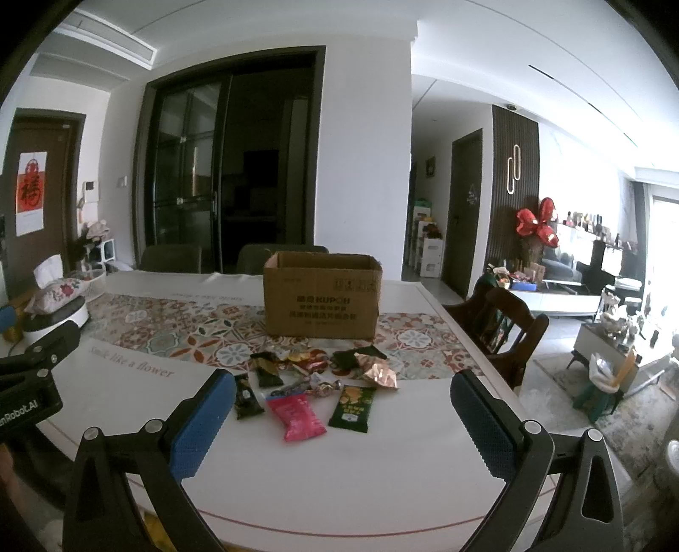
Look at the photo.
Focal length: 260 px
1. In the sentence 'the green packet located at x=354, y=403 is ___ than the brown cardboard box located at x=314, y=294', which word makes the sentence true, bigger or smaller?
Smaller
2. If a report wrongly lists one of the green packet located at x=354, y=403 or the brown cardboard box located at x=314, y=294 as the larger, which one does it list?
The green packet
